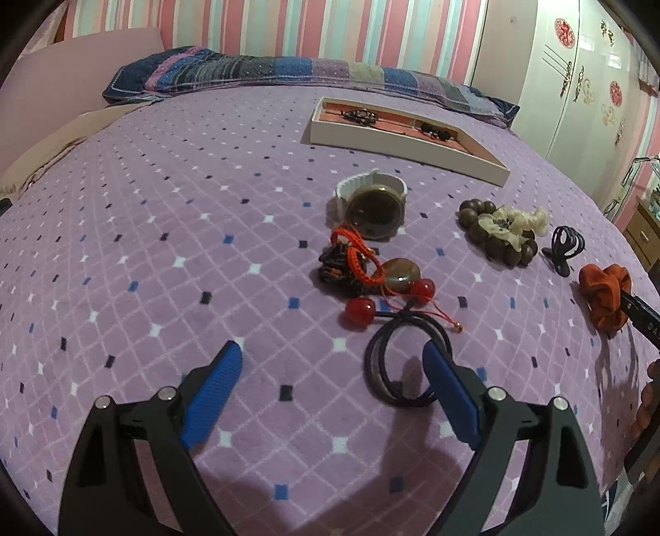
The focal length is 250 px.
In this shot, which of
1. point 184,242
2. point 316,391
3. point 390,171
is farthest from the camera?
point 390,171

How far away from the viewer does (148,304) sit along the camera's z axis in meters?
0.122

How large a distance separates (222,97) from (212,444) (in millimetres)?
923

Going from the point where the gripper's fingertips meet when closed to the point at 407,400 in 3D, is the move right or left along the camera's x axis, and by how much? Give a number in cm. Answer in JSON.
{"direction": "right", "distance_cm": 3.7}

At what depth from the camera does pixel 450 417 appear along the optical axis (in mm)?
76

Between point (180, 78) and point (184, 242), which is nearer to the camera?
point (184, 242)

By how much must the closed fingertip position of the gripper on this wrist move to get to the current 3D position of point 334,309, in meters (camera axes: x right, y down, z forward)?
(0.003, -0.013, 0.008)

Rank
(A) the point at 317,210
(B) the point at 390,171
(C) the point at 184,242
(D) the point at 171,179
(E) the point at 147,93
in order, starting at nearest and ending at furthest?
(C) the point at 184,242, (A) the point at 317,210, (D) the point at 171,179, (B) the point at 390,171, (E) the point at 147,93

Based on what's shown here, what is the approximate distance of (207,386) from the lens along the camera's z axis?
7.6 centimetres

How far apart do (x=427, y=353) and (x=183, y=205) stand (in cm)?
21.4

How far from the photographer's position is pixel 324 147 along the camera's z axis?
318 mm

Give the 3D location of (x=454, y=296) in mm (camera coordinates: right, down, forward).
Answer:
(82, 17, 153)

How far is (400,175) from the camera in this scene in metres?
0.283

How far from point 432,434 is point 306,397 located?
0.064 meters

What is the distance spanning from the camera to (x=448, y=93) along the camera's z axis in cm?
95.1

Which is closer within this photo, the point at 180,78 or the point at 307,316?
the point at 307,316

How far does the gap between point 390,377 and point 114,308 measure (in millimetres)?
167

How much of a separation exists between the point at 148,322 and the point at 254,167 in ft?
0.651

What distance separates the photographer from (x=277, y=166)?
10.13 inches

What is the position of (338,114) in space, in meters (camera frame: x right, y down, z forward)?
(0.017, -0.329, 0.466)

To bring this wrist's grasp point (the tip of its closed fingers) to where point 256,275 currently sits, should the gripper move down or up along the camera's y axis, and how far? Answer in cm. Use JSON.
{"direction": "up", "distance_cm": 3.2}

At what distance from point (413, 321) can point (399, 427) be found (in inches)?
2.34

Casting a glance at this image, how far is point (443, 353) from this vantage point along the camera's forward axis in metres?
0.095

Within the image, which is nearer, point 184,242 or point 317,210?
point 184,242

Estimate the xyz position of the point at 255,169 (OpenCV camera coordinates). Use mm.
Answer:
(-79, -107, 248)

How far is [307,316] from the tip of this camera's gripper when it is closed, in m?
0.016

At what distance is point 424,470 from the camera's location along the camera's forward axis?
3.30 inches
